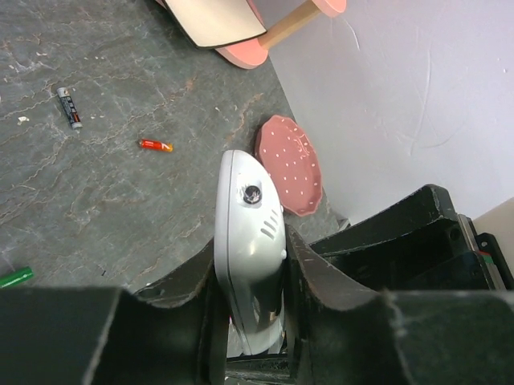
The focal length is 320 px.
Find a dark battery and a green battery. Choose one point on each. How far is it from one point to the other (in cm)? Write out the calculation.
Dark battery: pixel (63, 94), depth ≈ 31.3 cm
Green battery: pixel (20, 276), depth ≈ 25.1 cm
Difference in the image plane ≈ 16.7 cm
Depth difference = 31.3 - 25.1 = 6.2 cm
Distance = √(difference in the image plane² + depth difference²) = √(16.7² + 6.2²) = 17.8 cm
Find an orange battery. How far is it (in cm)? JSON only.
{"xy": [145, 143], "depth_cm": 37.4}
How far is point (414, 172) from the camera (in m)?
0.649
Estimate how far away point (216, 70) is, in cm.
52.2
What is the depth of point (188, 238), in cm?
39.7
